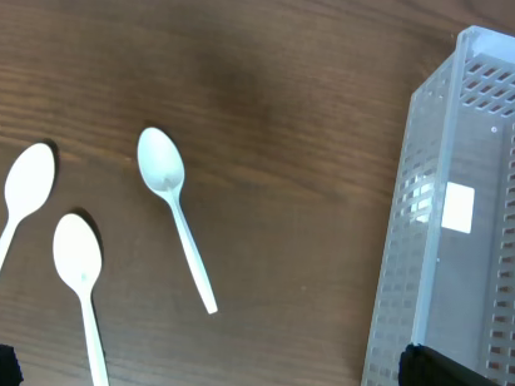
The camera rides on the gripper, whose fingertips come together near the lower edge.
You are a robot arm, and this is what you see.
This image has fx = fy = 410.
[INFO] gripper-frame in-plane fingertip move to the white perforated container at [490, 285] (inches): right by 10, down by 6
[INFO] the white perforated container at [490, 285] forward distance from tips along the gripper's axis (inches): 10
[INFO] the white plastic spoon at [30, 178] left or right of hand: left
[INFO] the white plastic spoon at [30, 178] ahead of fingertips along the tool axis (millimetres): 257
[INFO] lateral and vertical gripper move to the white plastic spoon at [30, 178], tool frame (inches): left by 6, down by 2
